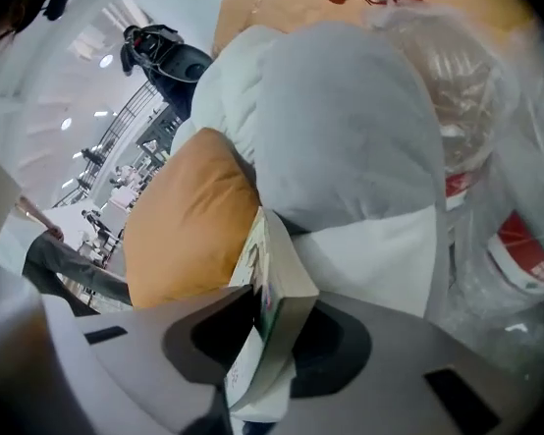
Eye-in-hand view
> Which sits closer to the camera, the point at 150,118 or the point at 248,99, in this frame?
The point at 248,99.
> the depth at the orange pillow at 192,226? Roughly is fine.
24 cm.
